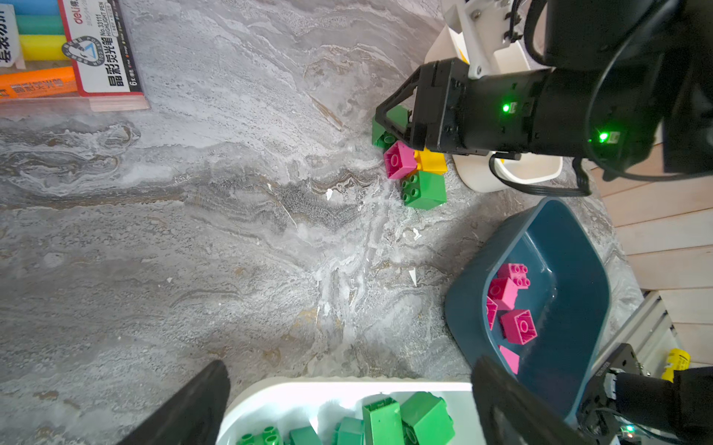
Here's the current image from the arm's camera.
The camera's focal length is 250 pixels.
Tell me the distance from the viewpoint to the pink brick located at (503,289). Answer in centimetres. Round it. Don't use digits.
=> Thirty centimetres
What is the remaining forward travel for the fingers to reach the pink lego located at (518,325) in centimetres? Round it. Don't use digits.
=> Sixteen centimetres
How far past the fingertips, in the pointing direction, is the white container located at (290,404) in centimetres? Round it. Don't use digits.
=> Seven centimetres
